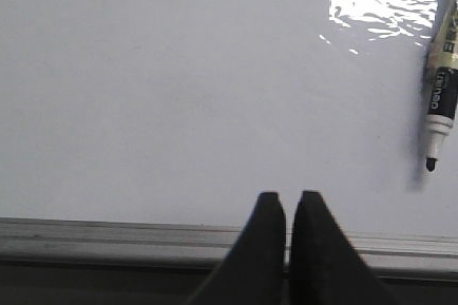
How far must the arm move sideways so the gripper is aligned with the uncapped marker at (453, 55)?
9.3cm to the right.

Does the TCP fall short of the uncapped marker at (453, 55) after 8cm along its heading? Yes or no?
Yes.

